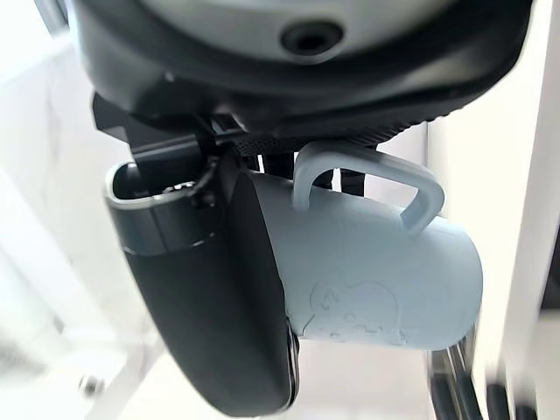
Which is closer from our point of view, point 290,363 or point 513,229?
point 290,363

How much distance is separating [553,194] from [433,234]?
29.2cm

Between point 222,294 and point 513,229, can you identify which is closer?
point 222,294

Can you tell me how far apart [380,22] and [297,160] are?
0.158ft

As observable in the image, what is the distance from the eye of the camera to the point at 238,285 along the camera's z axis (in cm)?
6.2

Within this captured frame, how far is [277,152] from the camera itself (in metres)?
0.094

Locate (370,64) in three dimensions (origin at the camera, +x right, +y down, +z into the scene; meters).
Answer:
(0.015, -0.026, 0.044)

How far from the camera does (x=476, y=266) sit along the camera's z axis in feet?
0.326

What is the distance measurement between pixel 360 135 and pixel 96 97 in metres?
0.066

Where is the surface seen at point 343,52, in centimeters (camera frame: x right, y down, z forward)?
(1.0, -2.7, 4.3)

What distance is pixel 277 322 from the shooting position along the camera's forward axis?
0.074m

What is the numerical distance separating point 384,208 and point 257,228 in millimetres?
55

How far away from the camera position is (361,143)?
0.083 m

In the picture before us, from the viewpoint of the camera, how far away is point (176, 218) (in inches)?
2.08

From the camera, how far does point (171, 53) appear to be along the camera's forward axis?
4.1 cm

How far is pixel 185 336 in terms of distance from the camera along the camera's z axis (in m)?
0.062

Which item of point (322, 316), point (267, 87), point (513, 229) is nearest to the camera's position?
point (267, 87)

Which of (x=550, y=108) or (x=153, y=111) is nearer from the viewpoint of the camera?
(x=153, y=111)

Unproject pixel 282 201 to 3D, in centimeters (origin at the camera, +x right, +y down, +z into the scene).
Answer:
(0.1, -0.6, 9.0)

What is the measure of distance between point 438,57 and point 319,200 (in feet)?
0.182

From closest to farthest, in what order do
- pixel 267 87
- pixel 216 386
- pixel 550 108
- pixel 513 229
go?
pixel 267 87 → pixel 216 386 → pixel 550 108 → pixel 513 229

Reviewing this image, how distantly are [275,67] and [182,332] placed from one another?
0.194ft

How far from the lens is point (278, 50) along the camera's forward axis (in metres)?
0.042
